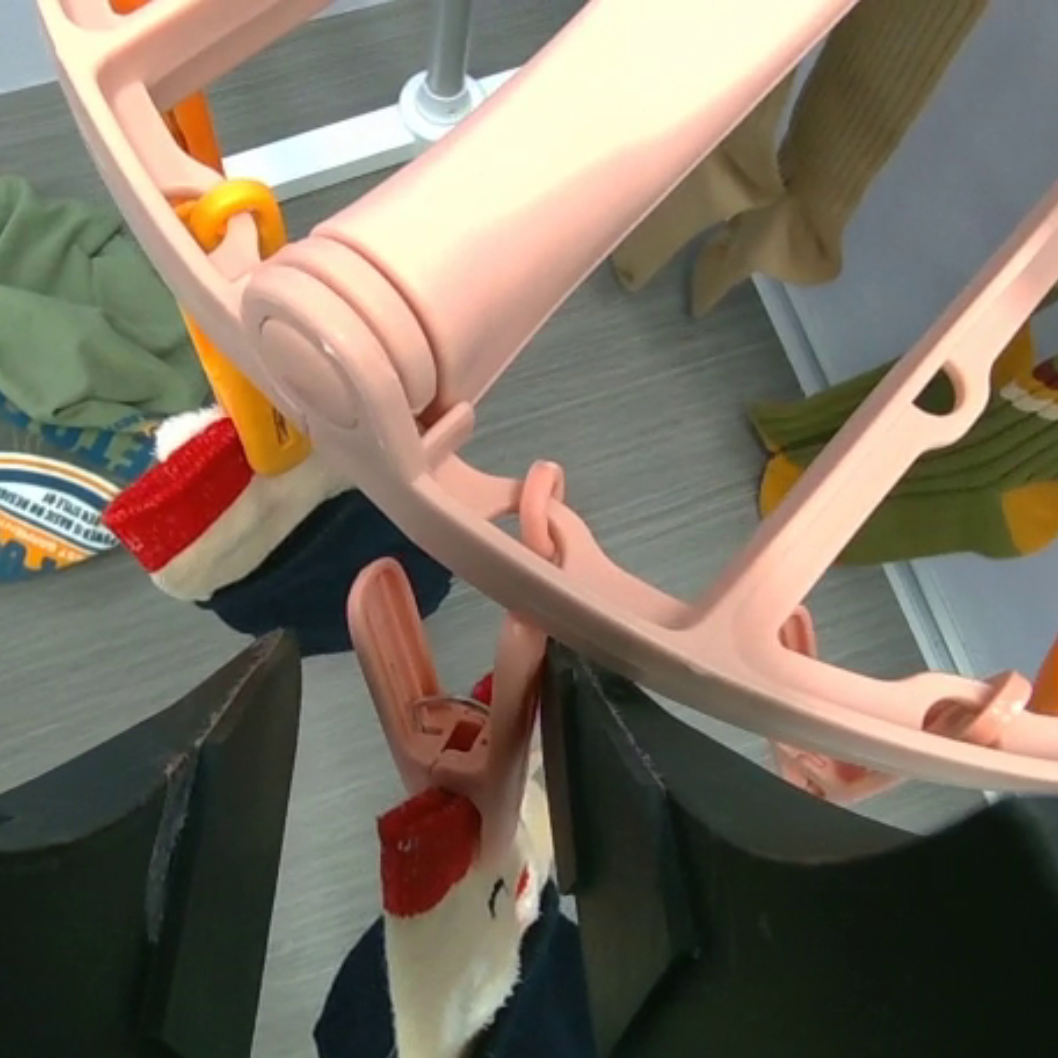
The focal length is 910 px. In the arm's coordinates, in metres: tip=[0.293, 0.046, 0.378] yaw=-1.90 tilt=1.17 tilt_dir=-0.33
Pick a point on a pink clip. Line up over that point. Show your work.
Pink clip: pixel (453, 743)
Going straight down, the gripper lands at: (422, 665)
Error right in the picture ~ 0.004 m
Error up in the picture ~ -0.012 m
Picture right, in the arm's axes = (cos(yaw), sin(yaw)) = (cos(-1.90), sin(-1.90)) = (-0.323, -0.946)
Picture up, in the arm's axes = (-sin(yaw), cos(yaw)) = (0.946, -0.323)
Move = error right * picture right + error up * picture up = 0.004 * (-0.323, -0.946) + (-0.012) * (0.946, -0.323) = (-0.013, 0.000) m
Goal = tip + move = (0.293, 0.046) + (-0.013, 0.000) = (0.280, 0.046) m
Length of the move = sqrt((-0.013)**2 + 0.000**2) = 0.013 m
Lined up to begin with (within 0.02 m)? 0.013 < 0.02, so yes
